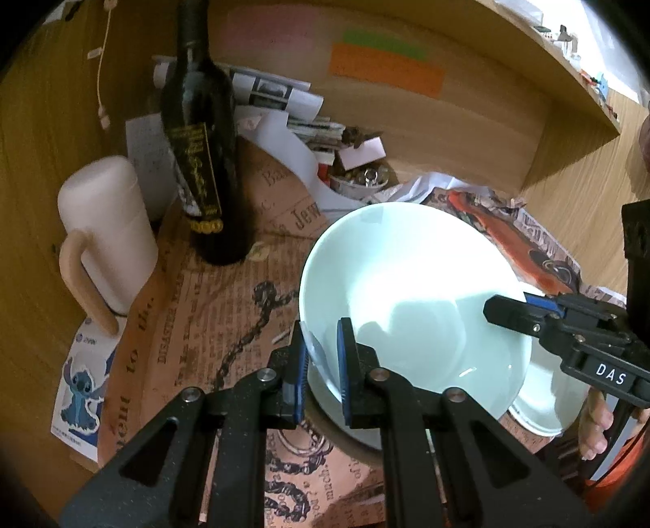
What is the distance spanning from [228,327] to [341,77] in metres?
0.39

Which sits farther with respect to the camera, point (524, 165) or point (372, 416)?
point (524, 165)

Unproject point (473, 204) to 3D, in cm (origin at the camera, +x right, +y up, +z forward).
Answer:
(32.9, 12.7, 47.2)

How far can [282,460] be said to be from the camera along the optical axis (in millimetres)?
130

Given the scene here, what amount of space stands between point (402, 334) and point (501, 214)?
503mm

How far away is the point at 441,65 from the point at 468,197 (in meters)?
0.30

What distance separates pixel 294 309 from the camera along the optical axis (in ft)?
0.76

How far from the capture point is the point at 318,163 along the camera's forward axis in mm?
315

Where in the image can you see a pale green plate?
[544,397]

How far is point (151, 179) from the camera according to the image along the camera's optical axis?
229mm

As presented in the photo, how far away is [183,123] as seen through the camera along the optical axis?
6.26 inches

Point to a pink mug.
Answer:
[105, 232]

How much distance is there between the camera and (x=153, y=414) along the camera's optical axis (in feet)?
0.46

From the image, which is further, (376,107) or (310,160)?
(376,107)

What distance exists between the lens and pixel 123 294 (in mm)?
174

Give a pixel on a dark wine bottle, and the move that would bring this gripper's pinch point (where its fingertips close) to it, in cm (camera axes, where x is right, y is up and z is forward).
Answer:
(199, 154), offset (-10.6, 12.6, 4.8)

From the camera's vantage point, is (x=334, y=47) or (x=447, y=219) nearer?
(x=447, y=219)

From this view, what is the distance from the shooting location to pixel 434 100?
1.160ft

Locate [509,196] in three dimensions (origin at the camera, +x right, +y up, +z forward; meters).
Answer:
(0.472, 0.167, 0.497)

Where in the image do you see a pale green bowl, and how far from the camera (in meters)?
(410, 293), 0.173 meters

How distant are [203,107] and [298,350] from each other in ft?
0.65
